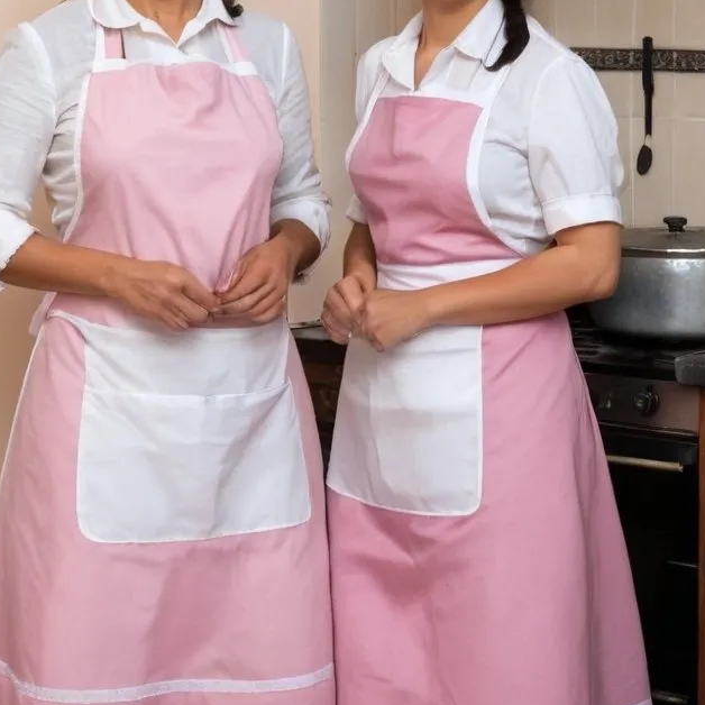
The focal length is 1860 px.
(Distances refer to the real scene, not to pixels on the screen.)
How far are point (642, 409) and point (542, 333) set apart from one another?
0.43 meters

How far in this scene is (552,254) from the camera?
7.28 ft

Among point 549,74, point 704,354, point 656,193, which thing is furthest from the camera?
point 656,193

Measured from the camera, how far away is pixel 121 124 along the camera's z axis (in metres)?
2.27

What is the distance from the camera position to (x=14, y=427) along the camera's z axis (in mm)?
2384

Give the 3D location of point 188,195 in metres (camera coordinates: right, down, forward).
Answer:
(-0.20, -0.19, 2.29)

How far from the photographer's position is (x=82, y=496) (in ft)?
7.42

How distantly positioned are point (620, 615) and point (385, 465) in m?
0.37

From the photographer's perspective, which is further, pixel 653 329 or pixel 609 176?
pixel 653 329

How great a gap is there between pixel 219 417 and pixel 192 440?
0.05 m

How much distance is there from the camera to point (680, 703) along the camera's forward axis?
273cm

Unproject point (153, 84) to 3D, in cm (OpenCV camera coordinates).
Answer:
(-25, -33, 229)

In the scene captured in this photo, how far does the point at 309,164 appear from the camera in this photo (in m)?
2.54

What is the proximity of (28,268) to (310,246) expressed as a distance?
402 millimetres

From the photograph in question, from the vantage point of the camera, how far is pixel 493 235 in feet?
7.47

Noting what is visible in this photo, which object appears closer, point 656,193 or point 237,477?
point 237,477

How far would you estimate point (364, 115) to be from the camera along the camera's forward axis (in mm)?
2437

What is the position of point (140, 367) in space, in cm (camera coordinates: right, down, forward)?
(-26, 2, 229)

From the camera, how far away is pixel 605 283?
2.24 meters

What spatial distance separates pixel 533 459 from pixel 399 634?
0.94 feet

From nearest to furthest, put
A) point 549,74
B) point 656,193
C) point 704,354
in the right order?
1. point 549,74
2. point 704,354
3. point 656,193

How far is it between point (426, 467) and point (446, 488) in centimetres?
4

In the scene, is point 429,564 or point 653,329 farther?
point 653,329
